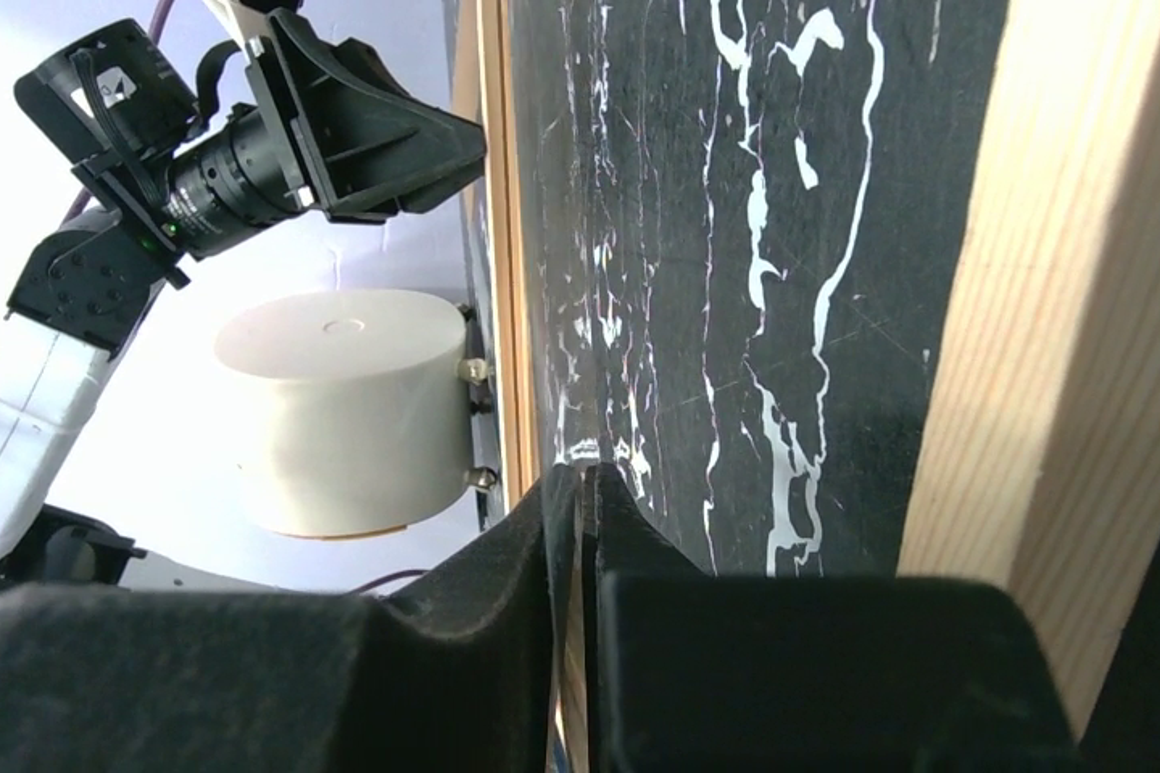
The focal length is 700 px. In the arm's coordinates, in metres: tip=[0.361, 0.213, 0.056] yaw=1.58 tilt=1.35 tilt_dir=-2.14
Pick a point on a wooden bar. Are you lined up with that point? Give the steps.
Wooden bar: at (1135, 169)
Going straight down, the gripper lands at: (755, 454)
Error right in the picture ≈ 0.093 m
Error up in the picture ≈ 0.062 m
Picture right, in the arm's axes = (cos(yaw), sin(yaw)) = (cos(1.58), sin(1.58)) = (-0.009, 1.000)
Picture up, in the arm's axes = (-sin(yaw), cos(yaw)) = (-1.000, -0.009)
Move = error right × picture right + error up × picture up = 0.093 × (-0.009, 1.000) + 0.062 × (-1.000, -0.009) = (-0.063, 0.092) m
Goal = tip + move = (0.361, 0.213) + (-0.063, 0.092) = (0.298, 0.305) m
Length of the move = √((-0.063)² + 0.092²) = 0.112 m
Lined up (within 0.02 m)? 0.112 ≥ 0.02, so no
